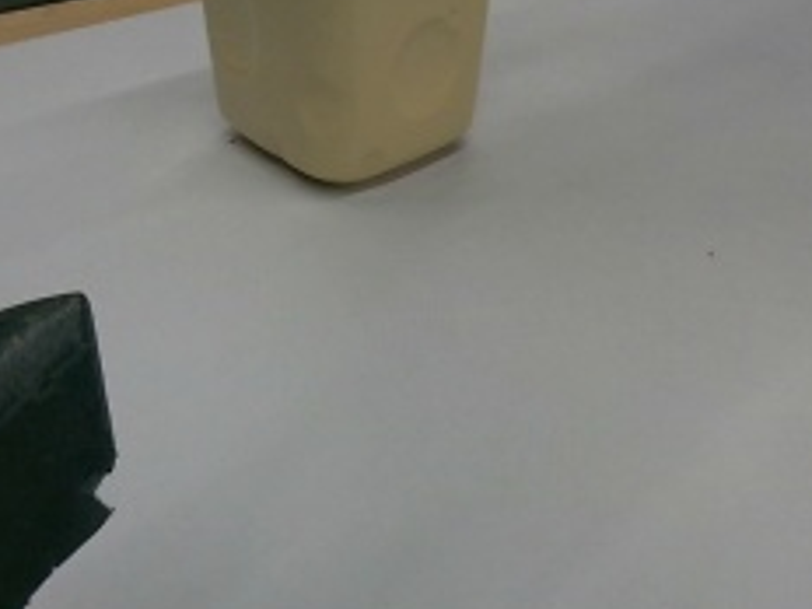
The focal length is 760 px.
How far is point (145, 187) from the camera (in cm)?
27.5
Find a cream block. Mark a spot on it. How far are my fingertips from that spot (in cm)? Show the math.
Where the fingertips would meet: pixel (464, 317), depth ≈ 10.8 cm
Cream block: pixel (344, 8), depth ≈ 22.9 cm
Forward = object depth - fingertip depth = 22.9 - 10.8 = 12.1 cm
Right of the fingertips ≈ -3.1 cm
Down from the fingertips ≈ -9.9 cm
Distance = √(forward² + right² + down²) = √(12.1² + (-3.1)² + (-9.9)²) = 15.9 cm
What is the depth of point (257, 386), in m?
0.20
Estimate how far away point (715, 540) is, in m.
0.18
